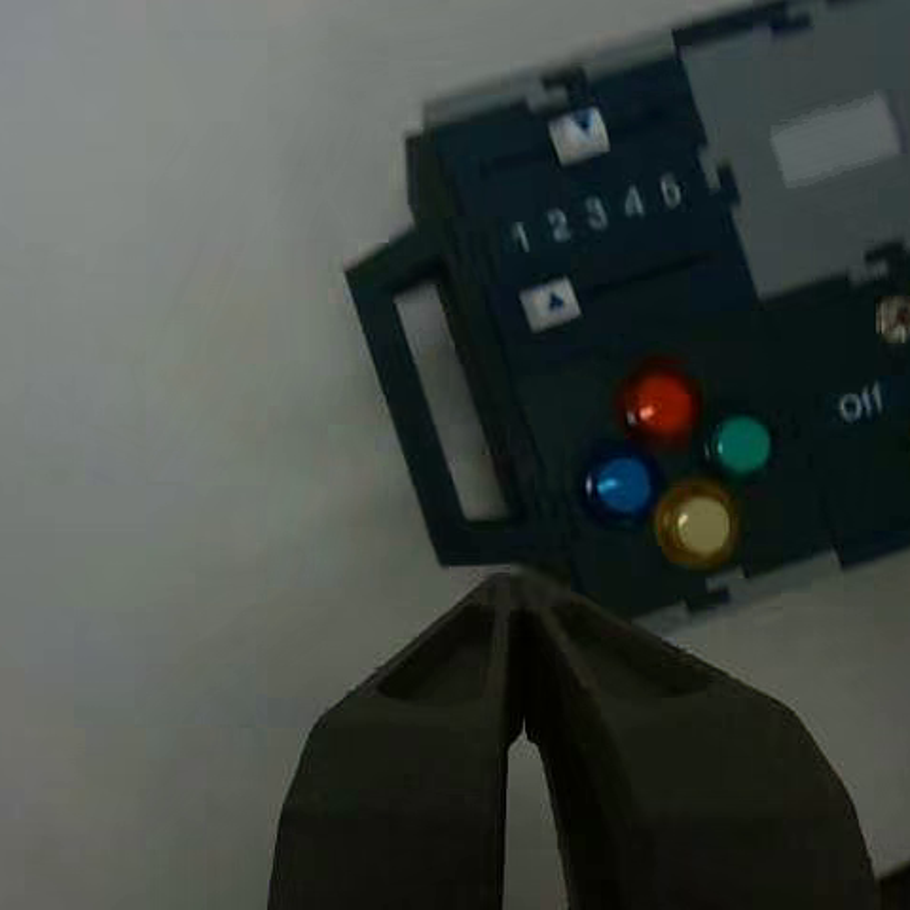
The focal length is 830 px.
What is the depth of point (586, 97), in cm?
31.3
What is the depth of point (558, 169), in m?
0.312
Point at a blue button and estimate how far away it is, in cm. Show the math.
Pixel: (622, 486)
Edges: (584, 487), (653, 487)
Apparent span = 653 - 584 = 69 px
True span ≈ 2.5 cm
Depth = focal length · true span / apparent span = 830 · 2.5 / 69 = 30.1 cm
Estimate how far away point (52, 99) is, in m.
0.376
